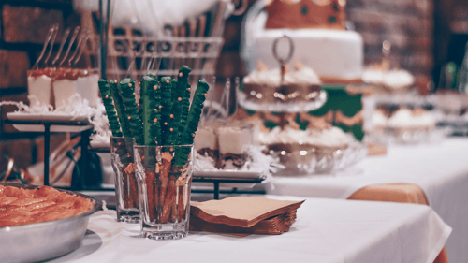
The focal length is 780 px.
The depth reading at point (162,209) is 99.4 cm.
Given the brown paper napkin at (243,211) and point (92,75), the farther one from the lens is point (92,75).
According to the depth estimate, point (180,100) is 101.2 cm from the camera.
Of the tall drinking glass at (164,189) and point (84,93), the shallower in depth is the tall drinking glass at (164,189).
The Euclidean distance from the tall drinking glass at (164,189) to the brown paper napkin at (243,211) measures 12.3 cm.
